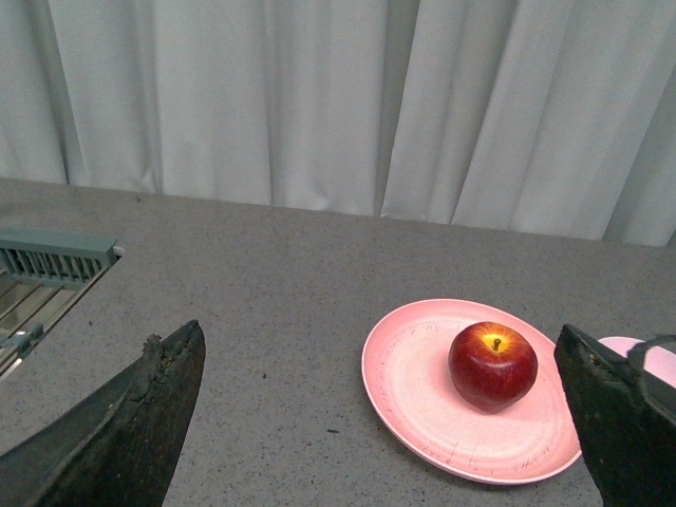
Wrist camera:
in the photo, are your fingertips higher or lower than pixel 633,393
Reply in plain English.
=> In the photo, the fingertips appear higher than pixel 633,393.
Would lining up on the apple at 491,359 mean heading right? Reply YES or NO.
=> YES
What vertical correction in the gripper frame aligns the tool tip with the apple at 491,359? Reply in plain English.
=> The up/down move of the end effector in its own frame that lines it up with the apple at 491,359 is 8.1 in down.
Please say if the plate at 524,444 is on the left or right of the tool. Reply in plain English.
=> Relative to the end effector, the plate at 524,444 falls on the right.
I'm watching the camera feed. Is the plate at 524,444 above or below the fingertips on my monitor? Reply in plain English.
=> In the frame, the plate at 524,444 is below the fingertips.
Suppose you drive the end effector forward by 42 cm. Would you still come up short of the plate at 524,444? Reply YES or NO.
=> NO
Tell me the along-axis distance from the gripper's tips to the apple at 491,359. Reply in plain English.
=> Counting only the direction the gripper points, the apple at 491,359 is ahead of the jaw tips by 8.2 in.
